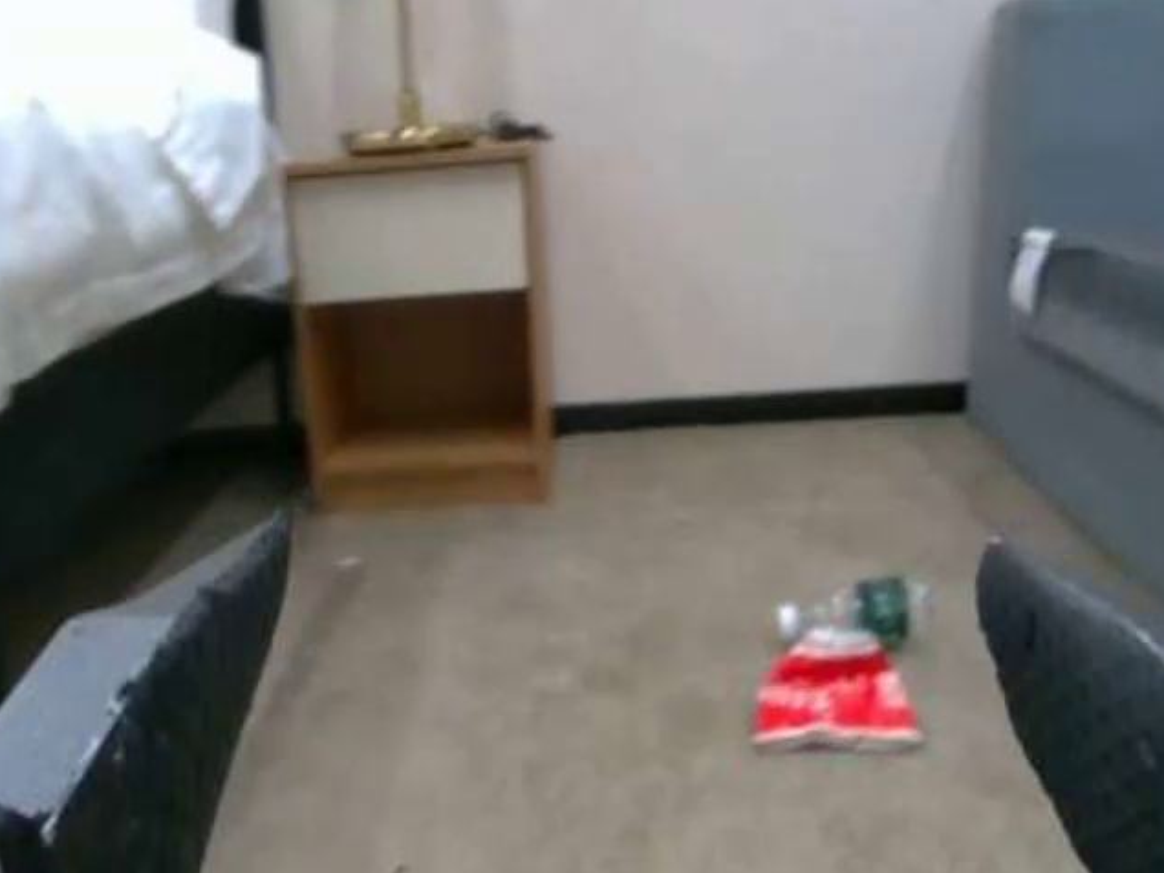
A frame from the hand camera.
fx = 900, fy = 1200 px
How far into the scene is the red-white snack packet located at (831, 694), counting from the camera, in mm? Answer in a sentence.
From where the picture was taken, the red-white snack packet located at (831, 694) is about 964 millimetres away.
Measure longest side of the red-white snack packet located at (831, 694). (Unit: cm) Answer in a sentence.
A ruler laid along the red-white snack packet located at (831, 694) would read about 15.4 centimetres.
